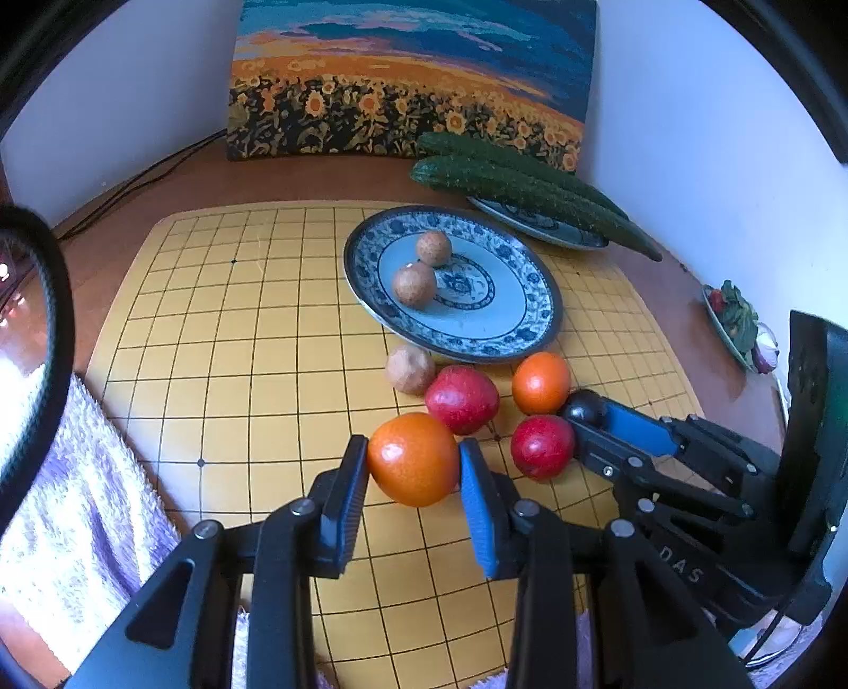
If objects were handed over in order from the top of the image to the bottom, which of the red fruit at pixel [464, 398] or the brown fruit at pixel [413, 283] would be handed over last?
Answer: the red fruit
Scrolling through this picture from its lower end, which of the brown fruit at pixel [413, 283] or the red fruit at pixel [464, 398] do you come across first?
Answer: the red fruit
